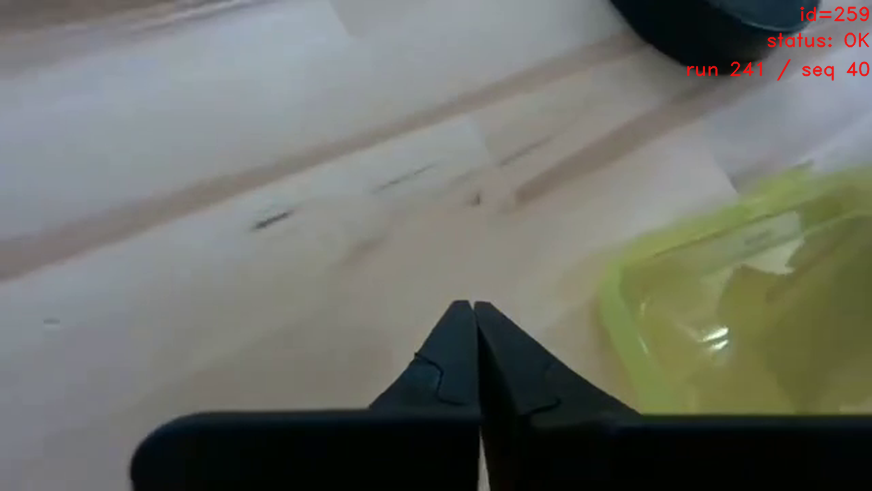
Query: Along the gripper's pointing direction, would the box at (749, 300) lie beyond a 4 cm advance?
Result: Yes.
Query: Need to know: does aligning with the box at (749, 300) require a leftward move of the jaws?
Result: No.
